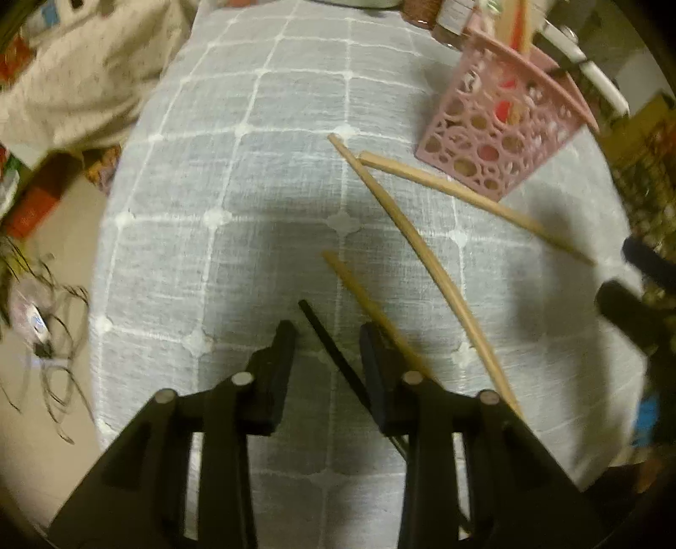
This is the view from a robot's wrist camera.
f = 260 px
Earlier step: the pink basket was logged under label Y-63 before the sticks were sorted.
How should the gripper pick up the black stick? Grip gently around its middle
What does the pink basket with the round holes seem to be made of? It seems to be made of plastic.
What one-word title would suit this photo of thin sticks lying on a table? Chopsticks
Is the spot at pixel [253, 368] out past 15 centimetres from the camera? No.
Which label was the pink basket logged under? The pink basket was logged under label Y-63.
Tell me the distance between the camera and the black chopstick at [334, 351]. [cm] 12.0 centimetres.
